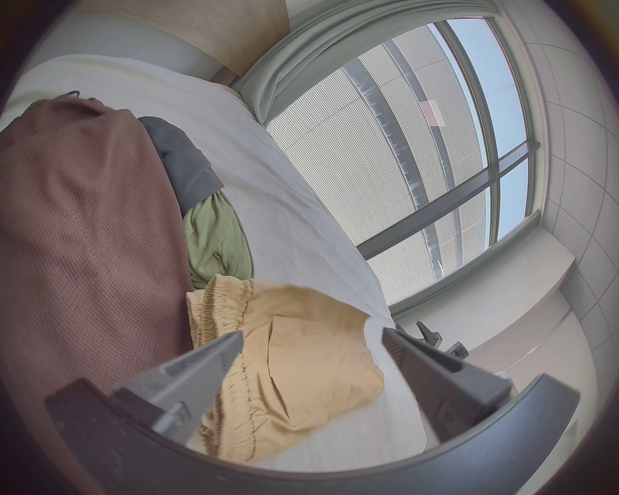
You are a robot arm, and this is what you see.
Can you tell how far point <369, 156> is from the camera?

about 1.043 m

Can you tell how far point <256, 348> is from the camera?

about 0.147 m

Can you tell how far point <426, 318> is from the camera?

about 1.648 m

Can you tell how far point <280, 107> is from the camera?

about 0.771 m

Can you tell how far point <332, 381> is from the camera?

about 0.207 m

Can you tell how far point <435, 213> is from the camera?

about 1.218 m

